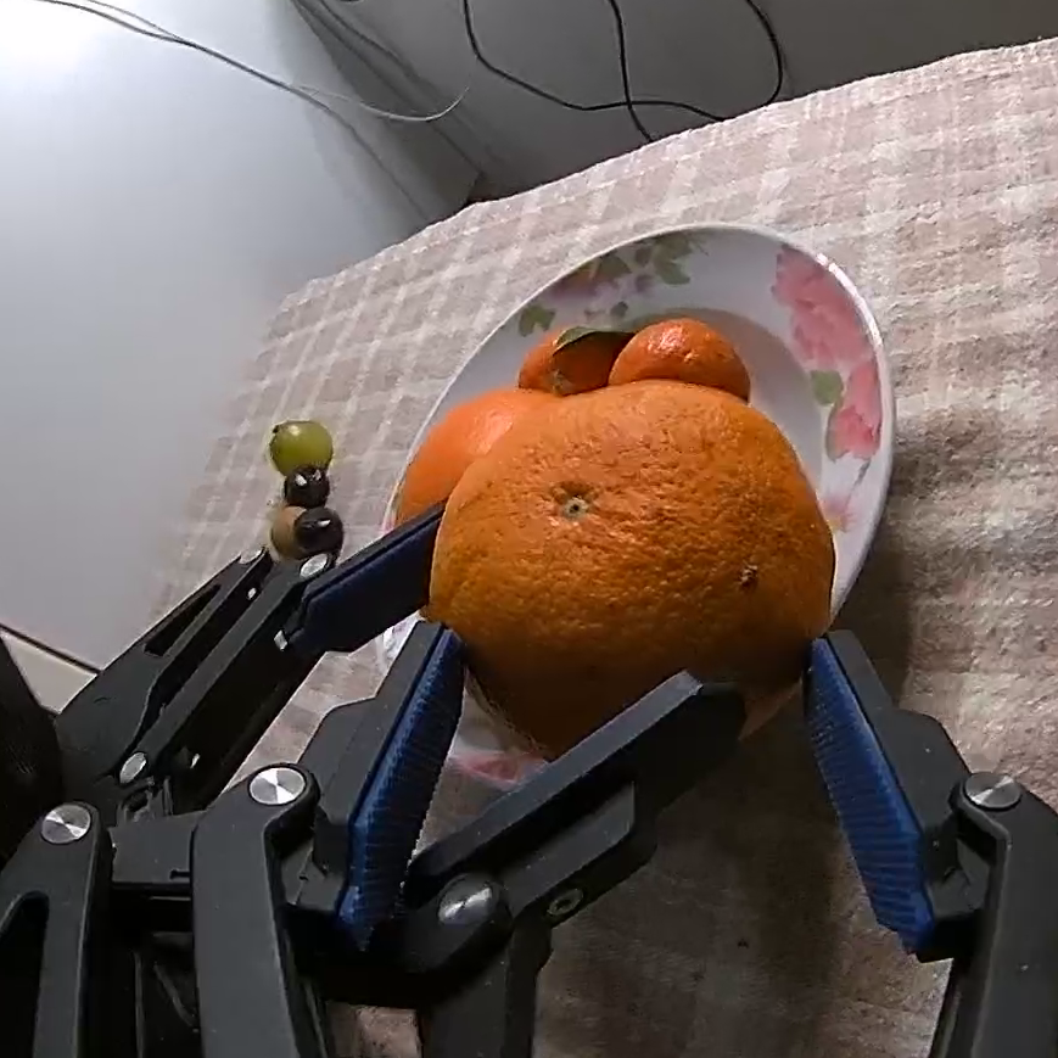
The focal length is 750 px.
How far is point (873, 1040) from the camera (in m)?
0.117
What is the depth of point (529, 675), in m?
0.114
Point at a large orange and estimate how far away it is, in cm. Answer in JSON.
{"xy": [634, 548], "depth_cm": 11.6}
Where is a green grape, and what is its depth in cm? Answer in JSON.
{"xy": [302, 444], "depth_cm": 37.4}
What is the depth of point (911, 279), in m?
0.218
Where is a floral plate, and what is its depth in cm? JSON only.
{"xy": [817, 317], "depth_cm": 19.6}
